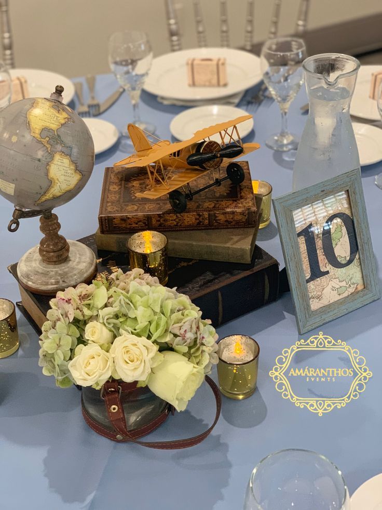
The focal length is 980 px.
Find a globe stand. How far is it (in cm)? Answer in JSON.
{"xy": [55, 261], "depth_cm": 150.7}
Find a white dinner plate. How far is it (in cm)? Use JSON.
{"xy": [177, 74], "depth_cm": 221.6}
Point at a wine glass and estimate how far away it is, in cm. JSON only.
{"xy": [283, 82], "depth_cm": 192.4}
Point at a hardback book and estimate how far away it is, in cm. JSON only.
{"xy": [191, 280], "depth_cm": 150.9}
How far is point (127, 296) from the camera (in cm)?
131.4
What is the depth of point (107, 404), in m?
1.30
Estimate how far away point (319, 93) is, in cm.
153.7
